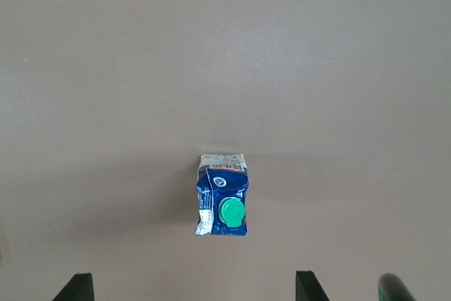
TCP approach distance the milk seen at (221, 206) = 254 mm
the milk seen at (221, 206) L/R of the fingertips = Right
